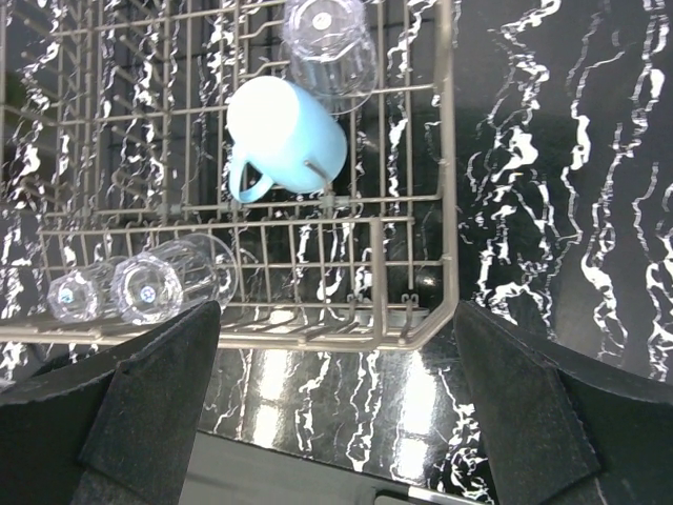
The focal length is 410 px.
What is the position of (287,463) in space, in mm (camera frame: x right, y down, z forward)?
(-57, 224, 444)

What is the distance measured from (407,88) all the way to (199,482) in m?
0.482

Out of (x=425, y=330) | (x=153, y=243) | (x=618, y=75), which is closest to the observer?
(x=425, y=330)

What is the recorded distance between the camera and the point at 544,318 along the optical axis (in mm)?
394

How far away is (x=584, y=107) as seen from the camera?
1.288ft

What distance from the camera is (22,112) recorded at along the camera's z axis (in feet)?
1.784

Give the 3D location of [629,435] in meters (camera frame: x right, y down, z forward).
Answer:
(0.043, 0.026, 0.060)

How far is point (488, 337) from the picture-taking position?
0.116m

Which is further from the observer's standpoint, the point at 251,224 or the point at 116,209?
the point at 116,209

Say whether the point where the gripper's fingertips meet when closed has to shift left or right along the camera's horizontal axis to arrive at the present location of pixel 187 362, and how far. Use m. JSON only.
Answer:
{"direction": "left", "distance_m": 0.043}

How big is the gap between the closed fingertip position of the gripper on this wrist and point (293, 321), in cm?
31.0

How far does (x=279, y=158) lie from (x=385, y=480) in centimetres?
33.7

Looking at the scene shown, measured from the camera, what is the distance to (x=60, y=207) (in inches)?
20.84

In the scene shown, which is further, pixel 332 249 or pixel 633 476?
pixel 332 249

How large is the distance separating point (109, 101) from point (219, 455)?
0.453m

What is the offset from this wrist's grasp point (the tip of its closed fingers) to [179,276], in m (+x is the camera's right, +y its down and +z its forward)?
(-0.133, -0.003, 0.193)

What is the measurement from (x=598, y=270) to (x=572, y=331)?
62 mm

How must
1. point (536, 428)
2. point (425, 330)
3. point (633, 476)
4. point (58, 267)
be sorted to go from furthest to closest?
point (58, 267) → point (425, 330) → point (536, 428) → point (633, 476)

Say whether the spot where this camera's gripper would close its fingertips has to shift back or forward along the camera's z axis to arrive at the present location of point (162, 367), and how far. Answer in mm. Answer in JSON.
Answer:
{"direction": "back", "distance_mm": 46}

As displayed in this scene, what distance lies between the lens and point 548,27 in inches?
15.87

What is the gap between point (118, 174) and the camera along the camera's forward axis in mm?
506

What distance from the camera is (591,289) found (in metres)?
0.385

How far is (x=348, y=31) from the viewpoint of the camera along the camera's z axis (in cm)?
31.9

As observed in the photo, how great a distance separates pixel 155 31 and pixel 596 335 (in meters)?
0.603

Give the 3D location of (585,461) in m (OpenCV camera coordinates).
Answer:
(0.043, 0.036, 0.071)

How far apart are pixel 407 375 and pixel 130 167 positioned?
41.1 centimetres

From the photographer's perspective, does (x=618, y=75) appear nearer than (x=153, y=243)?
Yes
